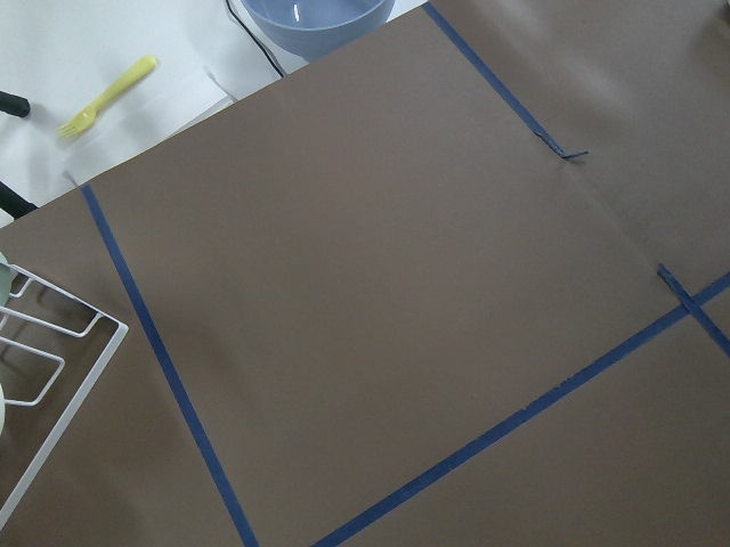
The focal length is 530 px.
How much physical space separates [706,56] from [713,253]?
210 millimetres

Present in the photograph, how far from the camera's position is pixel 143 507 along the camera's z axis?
41.2 centimetres

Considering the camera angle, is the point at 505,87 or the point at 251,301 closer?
the point at 251,301

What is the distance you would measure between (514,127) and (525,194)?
7.2 cm

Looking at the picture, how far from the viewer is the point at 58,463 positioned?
42.8 centimetres

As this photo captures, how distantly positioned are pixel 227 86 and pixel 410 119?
0.924 ft

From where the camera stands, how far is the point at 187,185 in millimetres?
506

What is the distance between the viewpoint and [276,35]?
2.005 feet

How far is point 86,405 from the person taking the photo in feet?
1.451

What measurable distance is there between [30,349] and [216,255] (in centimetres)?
16.2

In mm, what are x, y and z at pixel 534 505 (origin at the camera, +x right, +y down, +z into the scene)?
(125, 170, 394)

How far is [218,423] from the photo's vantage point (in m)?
0.430

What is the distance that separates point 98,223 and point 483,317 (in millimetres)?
364

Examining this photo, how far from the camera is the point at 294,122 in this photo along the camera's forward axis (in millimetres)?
522

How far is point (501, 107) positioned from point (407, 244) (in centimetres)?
16.9

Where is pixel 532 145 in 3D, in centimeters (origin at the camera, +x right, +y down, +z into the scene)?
(15.5, -12.3, 49.5)

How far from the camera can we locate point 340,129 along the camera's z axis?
0.515m

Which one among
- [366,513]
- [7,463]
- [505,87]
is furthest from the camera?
[505,87]

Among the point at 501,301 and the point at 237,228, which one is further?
the point at 237,228

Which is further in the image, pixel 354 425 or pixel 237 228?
pixel 237 228

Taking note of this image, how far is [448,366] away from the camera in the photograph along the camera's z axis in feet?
1.419

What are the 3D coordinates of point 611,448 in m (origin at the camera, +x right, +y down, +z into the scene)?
(0.187, 0.131, 0.403)

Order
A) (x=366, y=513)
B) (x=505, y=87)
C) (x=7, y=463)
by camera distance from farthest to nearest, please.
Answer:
(x=505, y=87)
(x=7, y=463)
(x=366, y=513)
